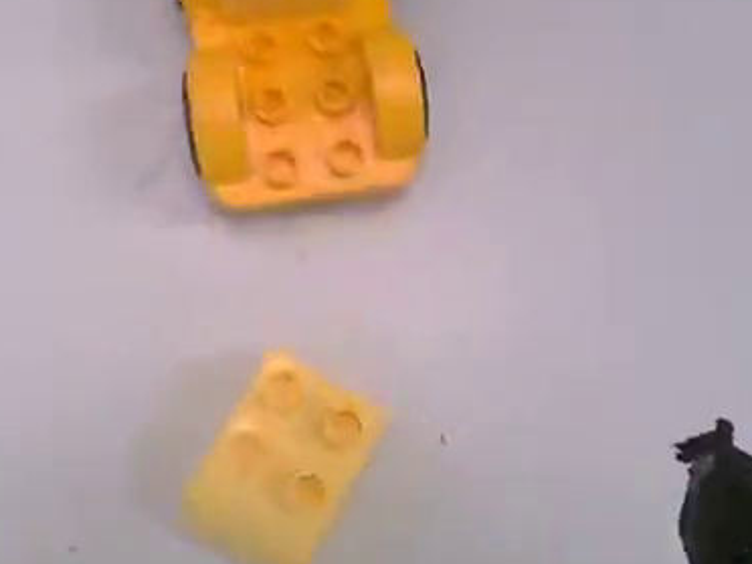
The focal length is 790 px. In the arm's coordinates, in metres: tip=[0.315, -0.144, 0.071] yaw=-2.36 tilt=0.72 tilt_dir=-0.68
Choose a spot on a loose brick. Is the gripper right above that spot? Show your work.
Loose brick: pixel (284, 467)
Spot straight below the gripper: (337, 454)
Gap right in the picture ≈ -0.011 m
Gap up in the picture ≈ -0.003 m
Picture right, in the arm's axes = (cos(yaw), sin(yaw)) = (cos(-2.36), sin(-2.36)) = (-0.710, -0.704)
Picture up, in the arm's axes = (-sin(yaw), cos(yaw)) = (0.704, -0.710)
Move = gap right × picture right + gap up × picture up = -0.011 × (-0.710, -0.704) + (-0.003) × (0.704, -0.710) = (0.006, 0.010) m
Goal = tip + move = (0.315, -0.144) + (0.006, 0.010) = (0.321, -0.134) m
Distance to move = √(0.006² + 0.010²) = 0.012 m
Lined up (within 0.02 m)? 0.012 < 0.02, so yes
